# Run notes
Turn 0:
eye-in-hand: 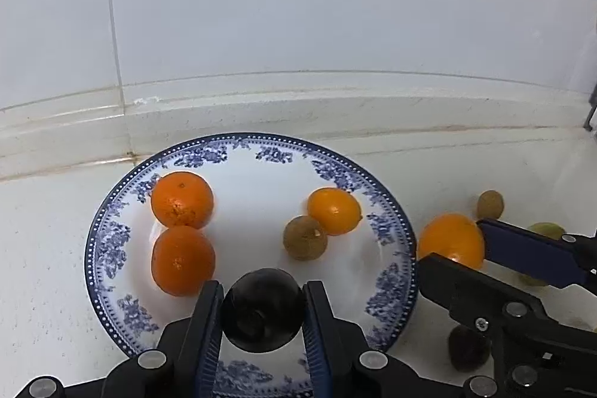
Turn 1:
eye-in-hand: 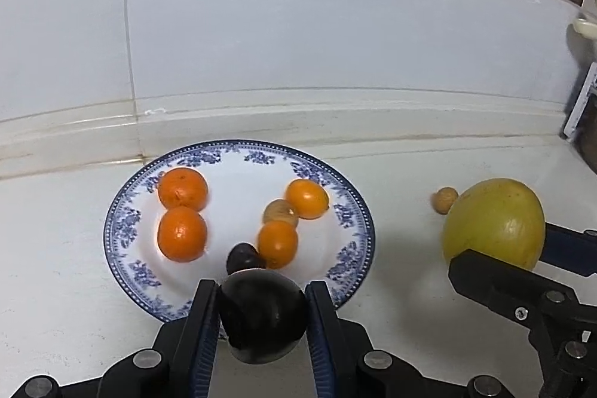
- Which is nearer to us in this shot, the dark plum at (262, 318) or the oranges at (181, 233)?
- The dark plum
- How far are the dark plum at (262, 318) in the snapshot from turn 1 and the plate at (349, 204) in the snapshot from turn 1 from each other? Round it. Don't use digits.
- Twenty-three centimetres
